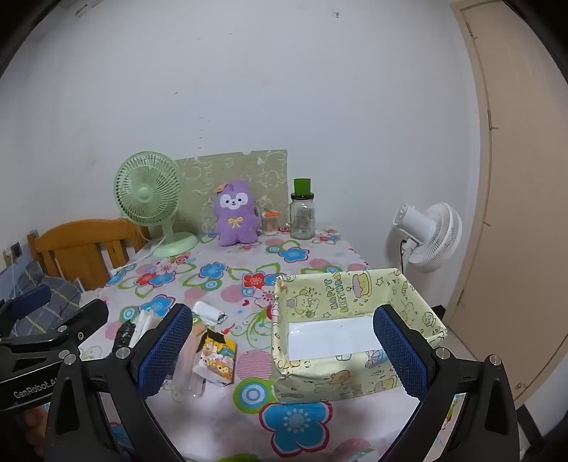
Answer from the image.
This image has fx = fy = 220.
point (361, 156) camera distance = 0.742m
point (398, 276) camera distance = 0.301m
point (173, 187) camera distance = 0.527m
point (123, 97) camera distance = 0.532m
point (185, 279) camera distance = 0.494m
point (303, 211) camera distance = 0.661m
